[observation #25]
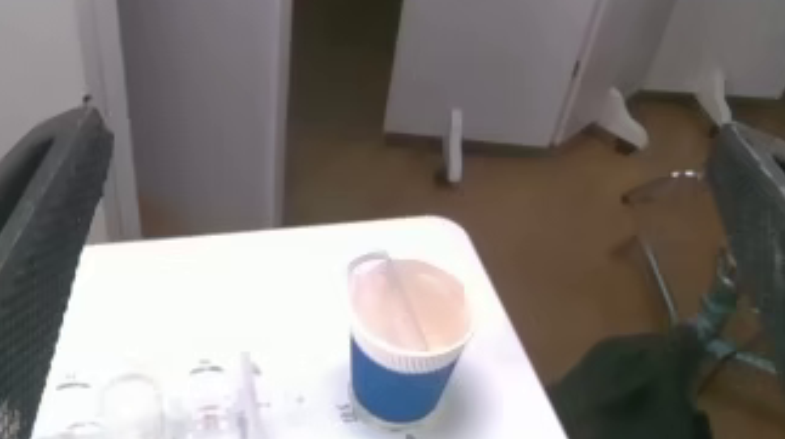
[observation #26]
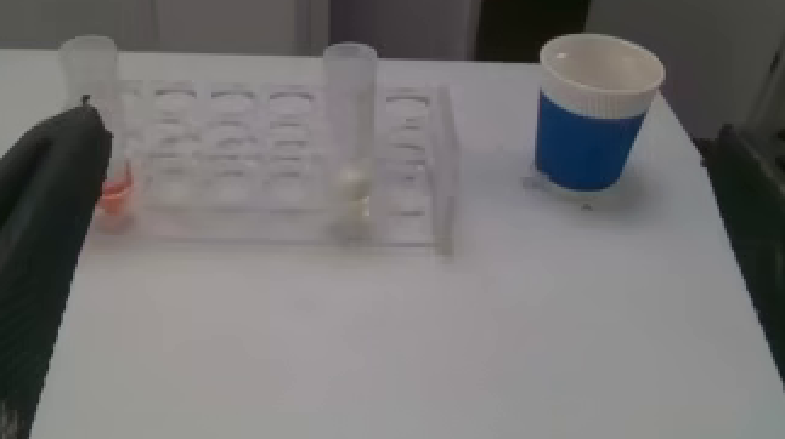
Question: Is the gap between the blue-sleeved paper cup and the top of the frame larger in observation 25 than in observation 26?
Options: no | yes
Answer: yes

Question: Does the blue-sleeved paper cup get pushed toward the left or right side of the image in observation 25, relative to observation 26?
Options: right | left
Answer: left

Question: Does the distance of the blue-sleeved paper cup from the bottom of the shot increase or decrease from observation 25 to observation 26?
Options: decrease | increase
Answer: increase

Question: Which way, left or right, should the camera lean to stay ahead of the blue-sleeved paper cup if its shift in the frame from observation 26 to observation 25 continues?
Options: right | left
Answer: left

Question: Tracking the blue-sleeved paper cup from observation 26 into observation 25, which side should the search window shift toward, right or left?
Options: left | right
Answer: left

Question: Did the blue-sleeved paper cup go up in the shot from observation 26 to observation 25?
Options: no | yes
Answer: no

